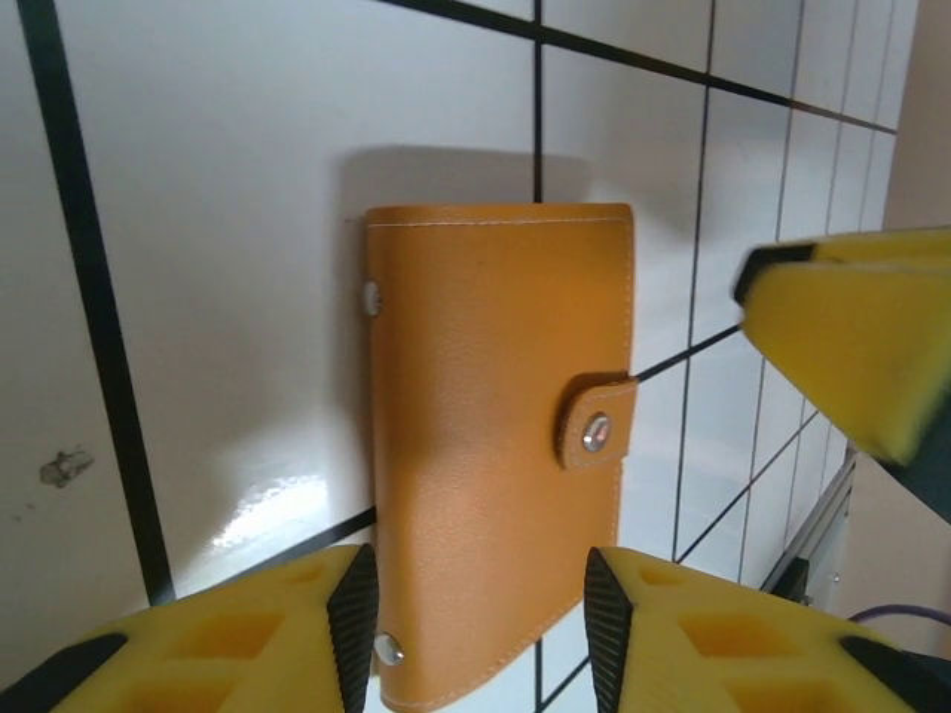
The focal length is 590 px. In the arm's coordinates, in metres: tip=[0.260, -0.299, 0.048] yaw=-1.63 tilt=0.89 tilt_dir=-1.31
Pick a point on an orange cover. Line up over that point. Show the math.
Orange cover: at (502, 323)
Where the gripper would land: (372, 520)
Error right in the image ~ 0.026 m
Error up in the image ~ 0.037 m
Image right, in the arm's axes = (cos(yaw), sin(yaw)) = (cos(-1.63), sin(-1.63)) = (-0.059, -0.998)
Image up, in the arm's axes = (-sin(yaw), cos(yaw)) = (0.998, -0.059)
Move = error right * image right + error up * image up = 0.026 * (-0.059, -0.998) + 0.037 * (0.998, -0.059) = (0.035, -0.028) m
New position = tip + move = (0.260, -0.299) + (0.035, -0.028) = (0.295, -0.327) m
Distance to move = sqrt(0.035**2 + (-0.028)**2) = 0.045 m
Already lined up (within 0.02 m)? 0.045 >= 0.02, so no
